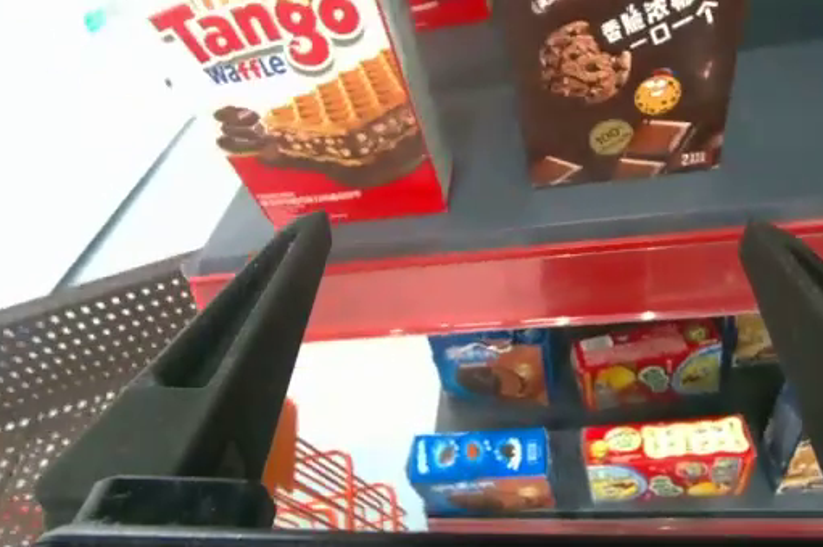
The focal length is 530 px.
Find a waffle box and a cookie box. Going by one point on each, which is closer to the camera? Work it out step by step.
Waffle box: pixel (624, 34), depth ≈ 20.0 cm
Cookie box: pixel (651, 459), depth ≈ 47.6 cm
Compare the depths: 20.0 < 47.6
Closer to the camera: waffle box
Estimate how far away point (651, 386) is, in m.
0.574
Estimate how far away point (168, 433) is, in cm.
7.2
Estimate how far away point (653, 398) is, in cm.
58.7
